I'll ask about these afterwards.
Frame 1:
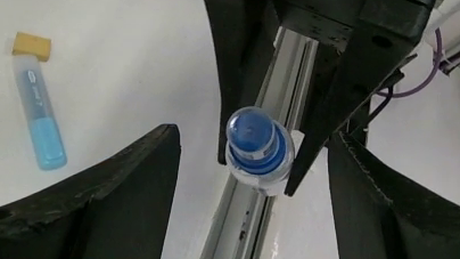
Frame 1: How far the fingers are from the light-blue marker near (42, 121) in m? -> 0.323 m
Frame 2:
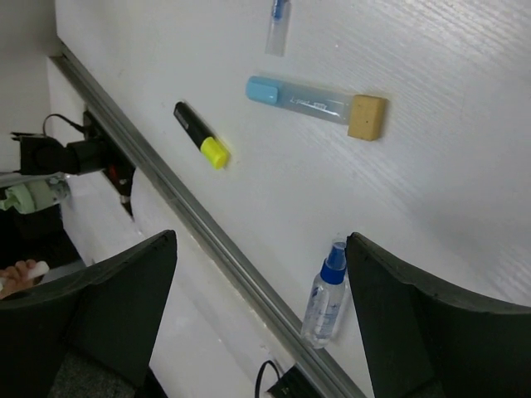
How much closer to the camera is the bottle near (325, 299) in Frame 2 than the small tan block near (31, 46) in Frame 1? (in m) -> 0.126 m
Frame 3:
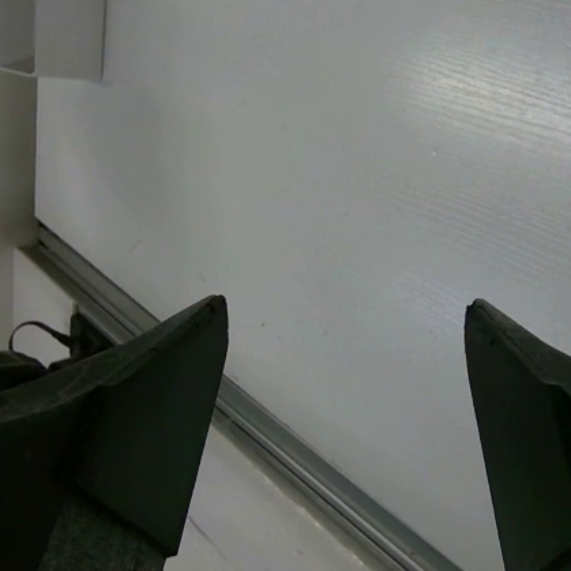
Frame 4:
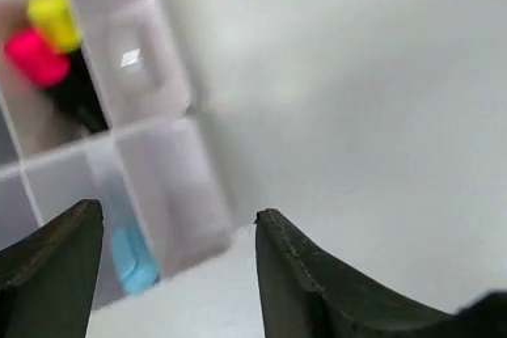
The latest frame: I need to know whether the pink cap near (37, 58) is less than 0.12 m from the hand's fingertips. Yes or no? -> no
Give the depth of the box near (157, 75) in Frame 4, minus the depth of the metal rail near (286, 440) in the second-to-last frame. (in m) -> -0.107 m
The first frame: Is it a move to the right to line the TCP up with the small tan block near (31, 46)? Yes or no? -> no
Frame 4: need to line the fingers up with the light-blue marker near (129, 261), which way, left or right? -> left
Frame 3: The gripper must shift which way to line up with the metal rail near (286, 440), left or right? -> left
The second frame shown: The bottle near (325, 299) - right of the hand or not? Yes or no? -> yes
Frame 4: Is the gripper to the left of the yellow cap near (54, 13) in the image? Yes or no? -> no
